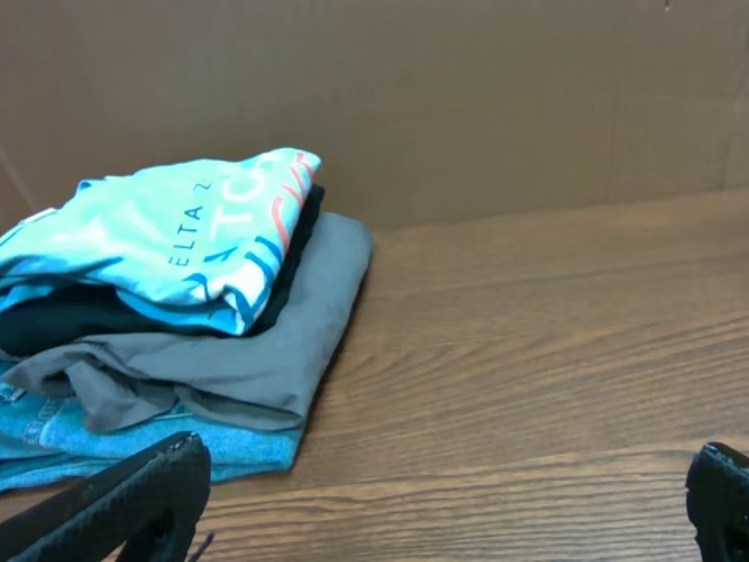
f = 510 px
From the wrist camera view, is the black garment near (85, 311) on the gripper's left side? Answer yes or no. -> Yes.
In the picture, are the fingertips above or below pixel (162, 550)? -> Above.
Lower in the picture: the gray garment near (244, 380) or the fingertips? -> The fingertips.
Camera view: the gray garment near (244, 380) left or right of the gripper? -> Left.
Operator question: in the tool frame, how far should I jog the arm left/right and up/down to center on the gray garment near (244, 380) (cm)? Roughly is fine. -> Left by 13 cm and down by 12 cm.
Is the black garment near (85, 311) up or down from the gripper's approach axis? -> Down.
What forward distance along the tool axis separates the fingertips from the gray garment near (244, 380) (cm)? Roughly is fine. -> 18 cm.
